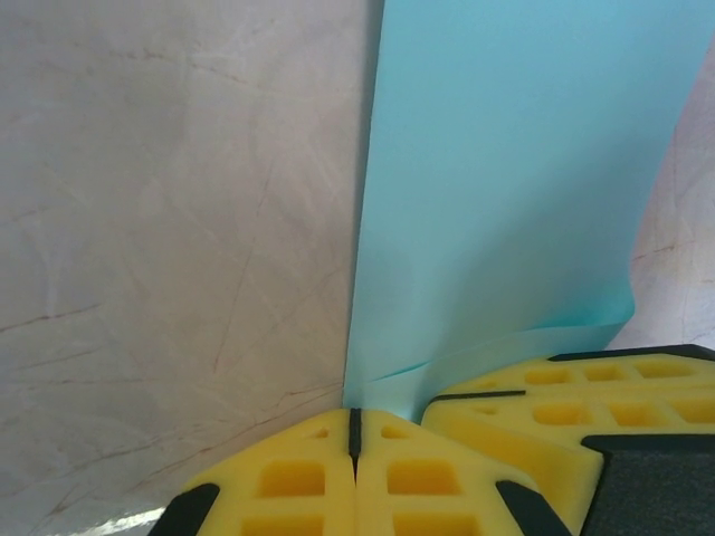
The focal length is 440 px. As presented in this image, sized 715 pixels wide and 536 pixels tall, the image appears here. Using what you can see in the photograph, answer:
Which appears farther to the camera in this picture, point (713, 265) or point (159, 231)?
point (713, 265)

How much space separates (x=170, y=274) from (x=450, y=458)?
2.06 inches

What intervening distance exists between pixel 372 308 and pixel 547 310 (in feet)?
0.19

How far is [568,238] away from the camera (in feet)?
0.36

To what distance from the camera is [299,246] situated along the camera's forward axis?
7.4 cm

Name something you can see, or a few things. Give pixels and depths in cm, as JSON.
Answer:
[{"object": "paper plane", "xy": [513, 168], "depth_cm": 9.2}]

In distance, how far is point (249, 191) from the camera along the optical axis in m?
0.07

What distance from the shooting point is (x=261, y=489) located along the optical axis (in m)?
0.07

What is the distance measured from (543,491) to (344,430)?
36mm

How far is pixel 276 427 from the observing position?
84mm

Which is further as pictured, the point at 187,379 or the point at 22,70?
the point at 187,379

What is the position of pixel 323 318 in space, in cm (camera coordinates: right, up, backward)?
(-0.5, -0.9, -8.1)

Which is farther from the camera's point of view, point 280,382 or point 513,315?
point 513,315

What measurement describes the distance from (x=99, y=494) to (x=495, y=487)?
62 mm

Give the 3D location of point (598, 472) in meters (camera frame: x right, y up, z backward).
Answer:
(0.040, -0.033, -0.069)

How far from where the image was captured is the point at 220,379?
7.5 cm

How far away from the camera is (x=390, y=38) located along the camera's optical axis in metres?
0.07

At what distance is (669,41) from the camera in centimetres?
10.4
